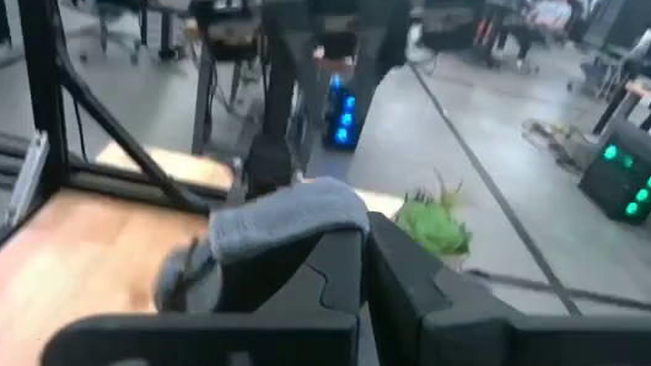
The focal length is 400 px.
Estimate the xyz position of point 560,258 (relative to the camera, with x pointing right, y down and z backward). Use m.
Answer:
(1.421, 0.455, -2.464)

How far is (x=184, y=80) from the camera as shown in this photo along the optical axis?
11.072 feet

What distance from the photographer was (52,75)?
600 millimetres

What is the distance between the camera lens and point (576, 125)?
4345 mm

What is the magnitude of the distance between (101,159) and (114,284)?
0.335 metres

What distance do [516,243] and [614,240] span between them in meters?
0.902

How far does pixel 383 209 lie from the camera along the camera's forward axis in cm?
89.8

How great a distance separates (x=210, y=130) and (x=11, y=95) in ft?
5.265

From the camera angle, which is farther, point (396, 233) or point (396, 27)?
point (396, 27)

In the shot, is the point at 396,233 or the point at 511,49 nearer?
the point at 396,233

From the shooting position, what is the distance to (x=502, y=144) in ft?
12.823

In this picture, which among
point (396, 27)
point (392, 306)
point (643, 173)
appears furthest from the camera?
point (643, 173)

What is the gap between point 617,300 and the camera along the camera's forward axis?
7.372 feet

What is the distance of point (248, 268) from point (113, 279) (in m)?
0.575

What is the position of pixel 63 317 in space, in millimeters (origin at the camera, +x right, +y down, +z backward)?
(-343, 176, -519)

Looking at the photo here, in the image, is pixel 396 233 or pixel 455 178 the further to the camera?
pixel 455 178

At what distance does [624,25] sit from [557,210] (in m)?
2.469

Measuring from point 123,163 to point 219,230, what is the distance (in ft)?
2.631

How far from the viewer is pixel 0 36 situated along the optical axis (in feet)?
10.605

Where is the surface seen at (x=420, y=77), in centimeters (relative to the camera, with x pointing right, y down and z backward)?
(118.3, -131.0, -497.6)

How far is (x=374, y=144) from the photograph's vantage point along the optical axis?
3.124 meters

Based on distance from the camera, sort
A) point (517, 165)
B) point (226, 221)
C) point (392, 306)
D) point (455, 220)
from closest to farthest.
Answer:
point (392, 306) → point (226, 221) → point (455, 220) → point (517, 165)

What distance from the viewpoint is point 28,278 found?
55.5 centimetres
